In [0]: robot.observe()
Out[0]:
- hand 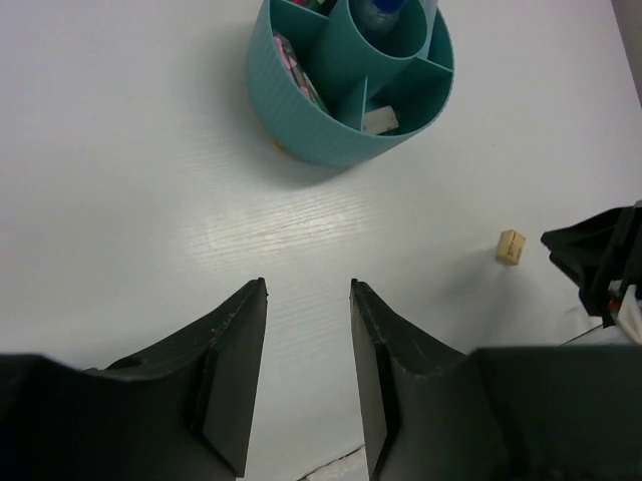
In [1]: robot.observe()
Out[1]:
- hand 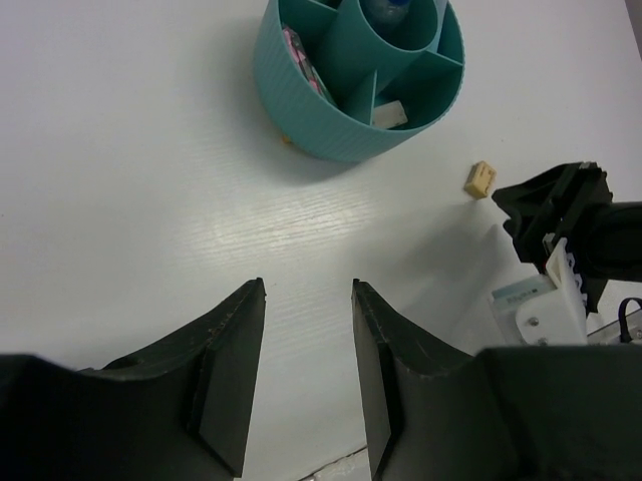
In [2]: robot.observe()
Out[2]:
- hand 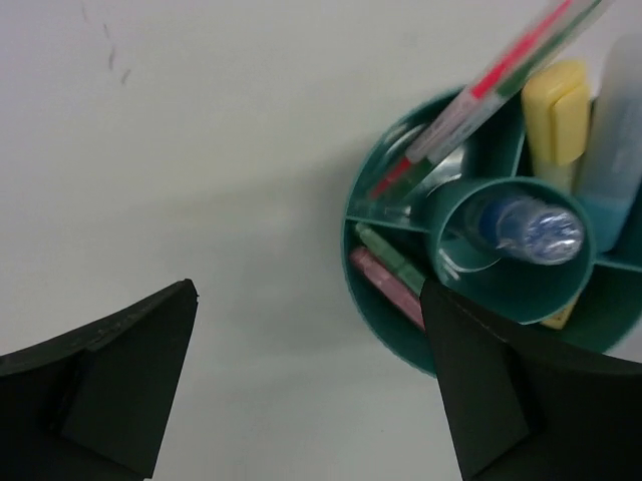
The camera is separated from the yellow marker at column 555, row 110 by 16 cm.
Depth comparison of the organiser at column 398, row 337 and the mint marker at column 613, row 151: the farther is the organiser.
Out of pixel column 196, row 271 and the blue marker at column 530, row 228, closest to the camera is the blue marker at column 530, row 228.
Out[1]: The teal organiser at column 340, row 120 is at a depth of 26 cm.
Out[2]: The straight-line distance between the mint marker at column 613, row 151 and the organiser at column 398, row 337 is 13 cm.
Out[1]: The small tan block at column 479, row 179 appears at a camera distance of 40 cm.
